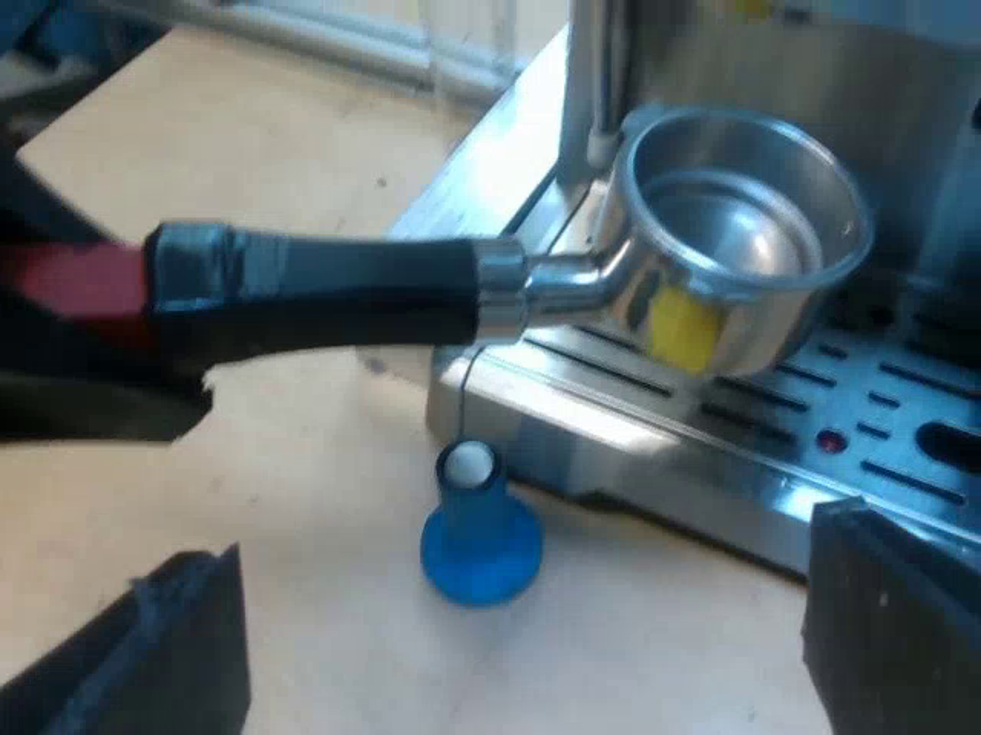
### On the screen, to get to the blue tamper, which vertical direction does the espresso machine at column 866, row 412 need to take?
down

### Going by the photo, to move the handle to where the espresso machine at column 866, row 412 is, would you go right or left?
right

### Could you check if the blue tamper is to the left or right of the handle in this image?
right

